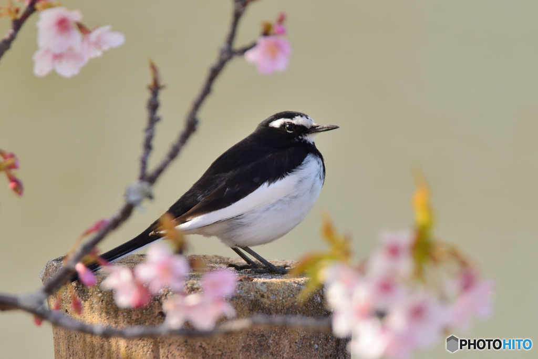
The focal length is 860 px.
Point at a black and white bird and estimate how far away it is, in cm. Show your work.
Pixel: (250, 191)
Edges: (91, 268), (337, 126)
Apparent span = √((337 − 91)² + (268 − 126)²) = 284 px
Actual span ≈ 16.5 cm
Depth = focal length × actual span ÷ apparent span = 860 × 16.5 ÷ 284 = 50.0 cm
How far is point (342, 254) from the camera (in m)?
0.280
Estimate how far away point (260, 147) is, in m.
0.526
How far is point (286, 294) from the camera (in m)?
0.429
